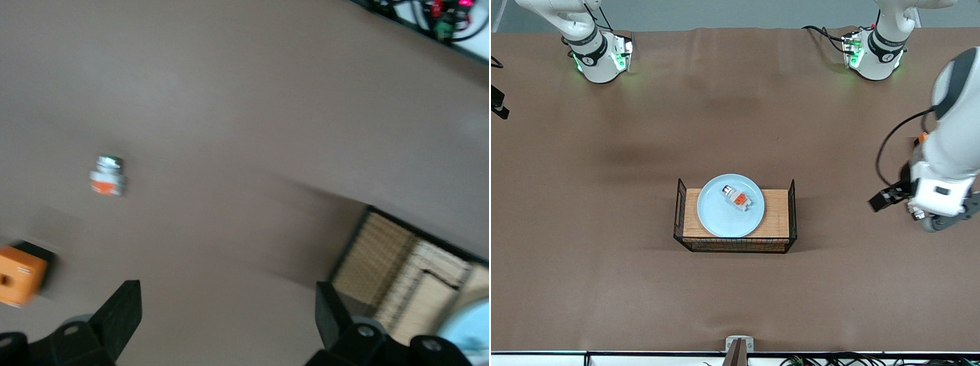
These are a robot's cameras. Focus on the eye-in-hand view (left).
camera-to-orange box at pixel (19,274) distance: 0.480m.
pixel (56,307)/pixel (381,232) closer to camera: Pixel (381,232).
measured depth of pixel (381,341): 0.100m.
estimated 3D distance, pixel (176,92) to the orange box at pixel (19,274): 0.396m.
camera-to-pixel (246,251) distance: 0.527m.
measured depth of pixel (176,92): 0.494m.
d(pixel (175,254), pixel (381,341)): 0.471m.
range to pixel (175,254): 0.532m.
